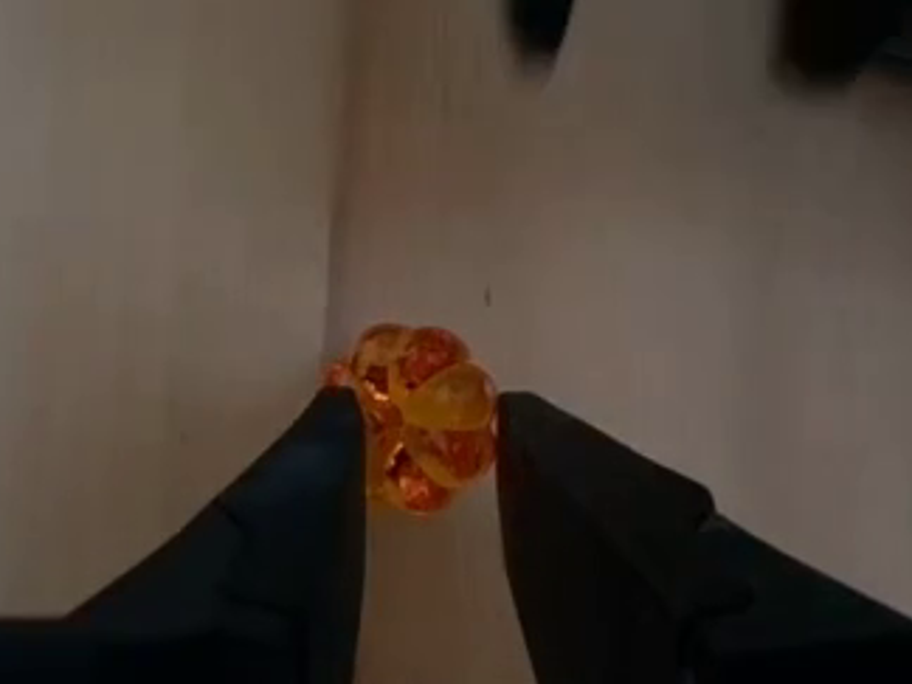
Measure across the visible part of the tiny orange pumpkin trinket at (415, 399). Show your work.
Actual size ≈ 2.3 cm
Edge pixels: (389, 325), (451, 499)
Size in the image = √((451 - 389)² + (499 - 325)²) = 185 px
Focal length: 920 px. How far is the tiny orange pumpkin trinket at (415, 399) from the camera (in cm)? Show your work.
Depth = focal length × actual size / size in the image = 920 × 2.3 / 185 = 11.4 cm
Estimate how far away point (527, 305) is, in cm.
13.9
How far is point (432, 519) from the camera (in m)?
0.129
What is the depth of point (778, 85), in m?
0.157
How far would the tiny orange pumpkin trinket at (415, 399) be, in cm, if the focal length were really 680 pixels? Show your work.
Depth = focal length × actual size / size in the image = 680 × 2.3 / 185 = 8.5 cm
